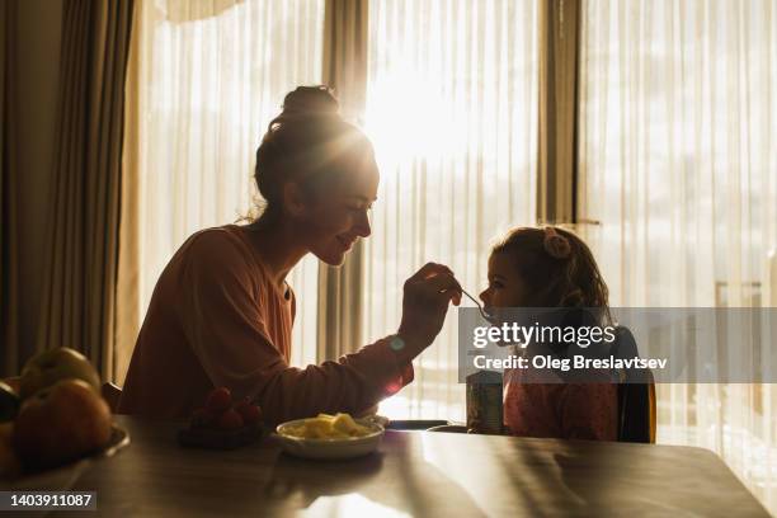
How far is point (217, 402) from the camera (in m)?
0.92
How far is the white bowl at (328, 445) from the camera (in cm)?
83.7
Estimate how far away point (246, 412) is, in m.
0.94
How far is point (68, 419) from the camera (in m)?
0.65
